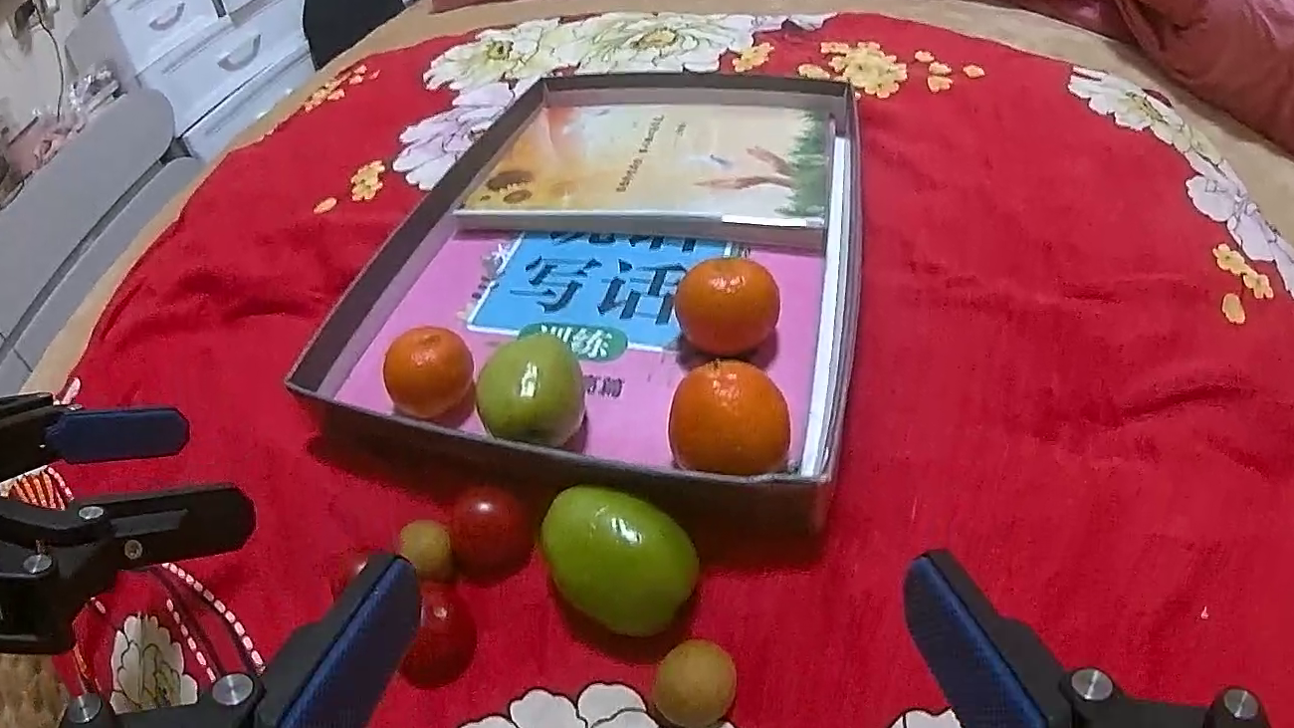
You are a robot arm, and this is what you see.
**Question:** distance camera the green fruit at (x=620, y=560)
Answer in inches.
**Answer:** 6.9 inches.

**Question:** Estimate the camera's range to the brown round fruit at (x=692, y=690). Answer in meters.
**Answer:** 0.160 meters.

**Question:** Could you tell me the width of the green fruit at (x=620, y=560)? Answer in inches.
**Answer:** 2.0 inches.

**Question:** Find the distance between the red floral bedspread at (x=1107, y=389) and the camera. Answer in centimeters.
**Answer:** 21.3 centimeters.

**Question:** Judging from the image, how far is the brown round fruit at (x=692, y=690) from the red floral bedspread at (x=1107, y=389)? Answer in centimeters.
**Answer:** 20.8 centimeters.

